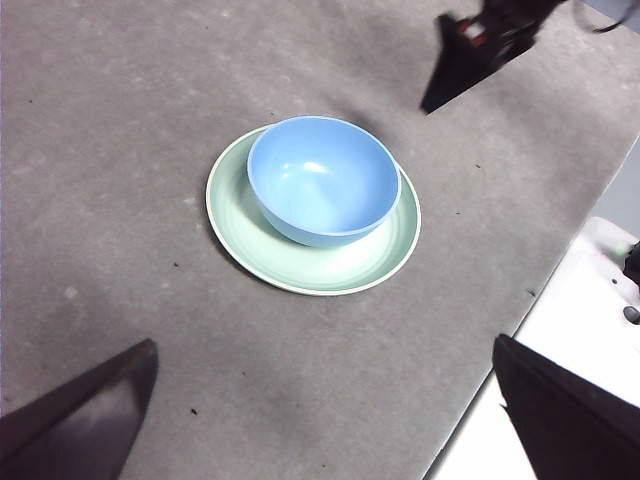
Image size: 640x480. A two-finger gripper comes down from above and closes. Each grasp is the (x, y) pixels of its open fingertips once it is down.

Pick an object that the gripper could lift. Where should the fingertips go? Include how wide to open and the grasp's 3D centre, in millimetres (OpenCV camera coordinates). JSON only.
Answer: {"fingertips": [[317, 195], [399, 219]], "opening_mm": 81, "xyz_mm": [30, -32, 429]}

